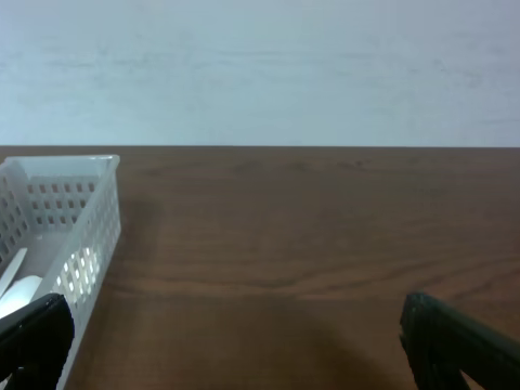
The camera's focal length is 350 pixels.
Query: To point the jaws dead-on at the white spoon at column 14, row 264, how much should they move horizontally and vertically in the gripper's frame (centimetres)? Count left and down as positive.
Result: (+22.0, +14.2)
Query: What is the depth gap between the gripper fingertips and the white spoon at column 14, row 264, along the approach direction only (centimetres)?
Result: 21.9
